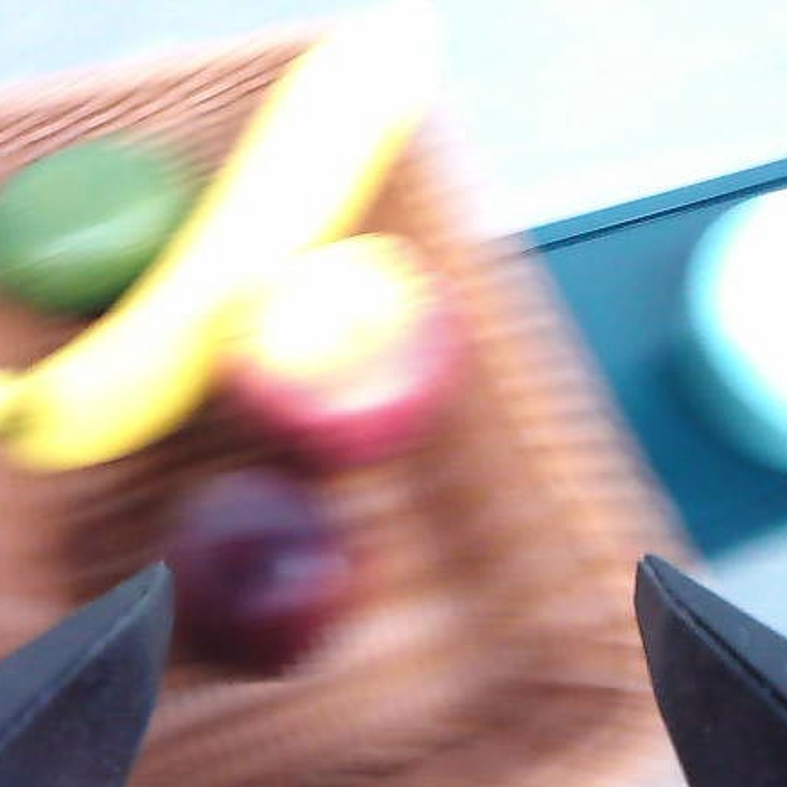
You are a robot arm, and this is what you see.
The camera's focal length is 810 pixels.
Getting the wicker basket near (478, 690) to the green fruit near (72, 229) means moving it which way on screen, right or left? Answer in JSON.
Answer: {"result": "left"}
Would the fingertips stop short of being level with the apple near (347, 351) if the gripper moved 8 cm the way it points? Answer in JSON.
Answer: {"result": true}
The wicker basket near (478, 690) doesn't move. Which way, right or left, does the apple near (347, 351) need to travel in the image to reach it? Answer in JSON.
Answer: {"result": "right"}
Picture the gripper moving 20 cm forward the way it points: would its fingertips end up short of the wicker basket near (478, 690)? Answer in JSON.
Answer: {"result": false}
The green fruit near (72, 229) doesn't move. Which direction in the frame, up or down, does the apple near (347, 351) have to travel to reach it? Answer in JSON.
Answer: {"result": "up"}
